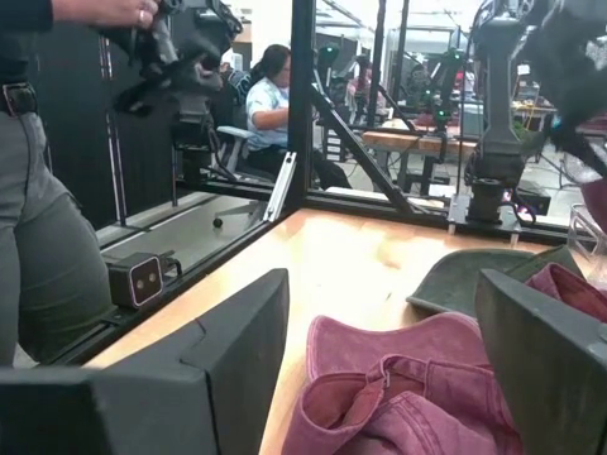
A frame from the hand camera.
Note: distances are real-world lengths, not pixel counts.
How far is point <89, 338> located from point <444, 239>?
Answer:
approximately 537 mm
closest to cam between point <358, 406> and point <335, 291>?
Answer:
point <358, 406>
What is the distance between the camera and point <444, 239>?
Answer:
approximately 689 mm
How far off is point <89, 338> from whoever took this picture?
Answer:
approximately 407 mm
